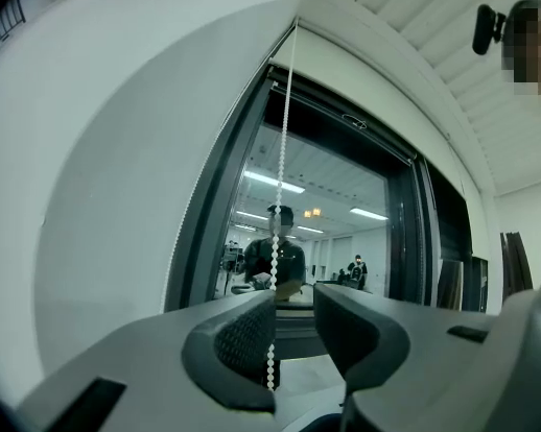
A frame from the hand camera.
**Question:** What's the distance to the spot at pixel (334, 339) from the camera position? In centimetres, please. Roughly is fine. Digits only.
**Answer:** 8

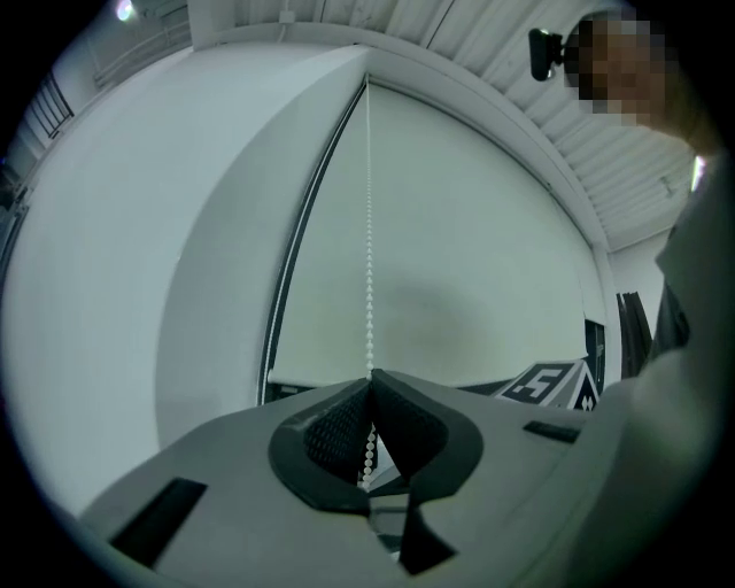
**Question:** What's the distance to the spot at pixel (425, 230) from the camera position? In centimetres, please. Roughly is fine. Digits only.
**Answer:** 39

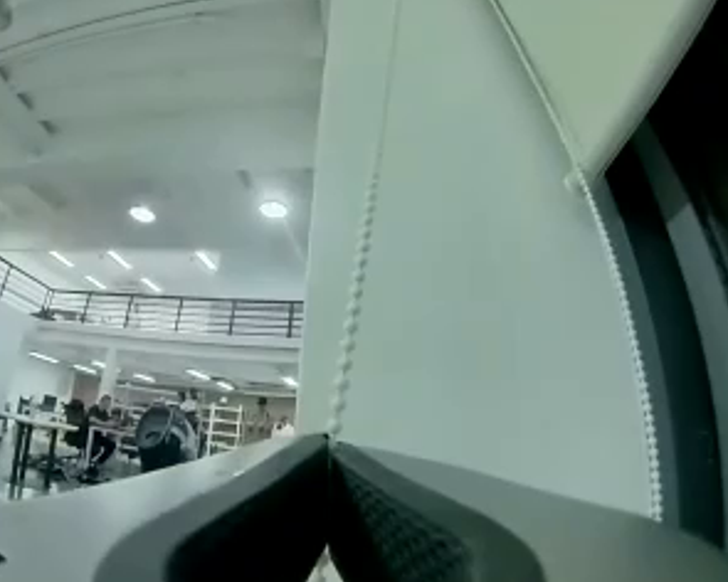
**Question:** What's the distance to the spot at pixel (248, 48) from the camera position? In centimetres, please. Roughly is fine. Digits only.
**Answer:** 129

